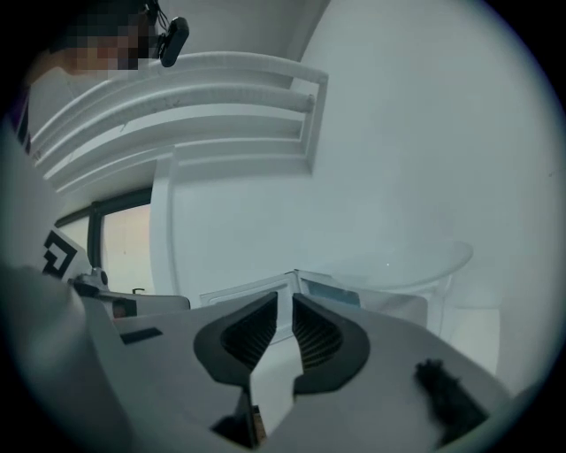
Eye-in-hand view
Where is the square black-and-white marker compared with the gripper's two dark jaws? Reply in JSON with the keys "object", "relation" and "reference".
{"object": "square black-and-white marker", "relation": "to the left of", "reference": "gripper's two dark jaws"}

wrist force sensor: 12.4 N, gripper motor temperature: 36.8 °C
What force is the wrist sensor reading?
The wrist force sensor reads 12.4 N.

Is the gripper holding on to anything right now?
No, there doesn't seem to be anything held between its jaws.

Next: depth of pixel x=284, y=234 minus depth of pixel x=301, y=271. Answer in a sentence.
The range offset of pixel x=284, y=234 beyond pixel x=301, y=271 is 32.2 centimetres.

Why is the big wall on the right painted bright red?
It isn't red; it's a pale whitish grey.

